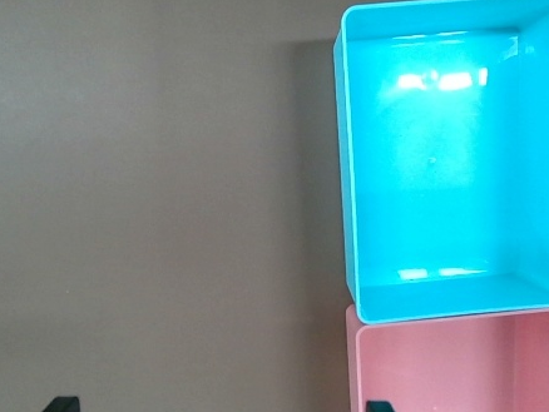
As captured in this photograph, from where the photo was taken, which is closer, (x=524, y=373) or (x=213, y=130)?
(x=213, y=130)

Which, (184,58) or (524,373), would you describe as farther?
(524,373)

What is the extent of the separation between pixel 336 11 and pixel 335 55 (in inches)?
2.06

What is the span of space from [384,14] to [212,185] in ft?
0.86

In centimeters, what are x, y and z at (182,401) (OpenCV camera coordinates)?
(-12.0, 25.4, 61.1)

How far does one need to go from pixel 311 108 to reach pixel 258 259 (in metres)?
0.19

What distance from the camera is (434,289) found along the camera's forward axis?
585mm

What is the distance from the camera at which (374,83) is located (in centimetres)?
58.5

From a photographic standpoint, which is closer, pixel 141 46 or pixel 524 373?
pixel 141 46

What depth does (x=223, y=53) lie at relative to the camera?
571mm

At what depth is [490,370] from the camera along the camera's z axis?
0.63 m

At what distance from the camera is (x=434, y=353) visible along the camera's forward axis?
625 millimetres

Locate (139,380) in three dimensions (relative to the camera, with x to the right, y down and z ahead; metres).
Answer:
(-0.173, 0.224, 0.605)

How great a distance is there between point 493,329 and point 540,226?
0.499 ft

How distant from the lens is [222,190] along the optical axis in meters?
0.59

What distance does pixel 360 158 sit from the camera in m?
0.59

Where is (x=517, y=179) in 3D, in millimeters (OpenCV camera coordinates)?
(296, -32, 602)

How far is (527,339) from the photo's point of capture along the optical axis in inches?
24.03

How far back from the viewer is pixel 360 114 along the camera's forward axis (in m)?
0.59

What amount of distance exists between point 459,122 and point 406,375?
0.33 metres

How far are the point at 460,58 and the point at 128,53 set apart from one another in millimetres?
389
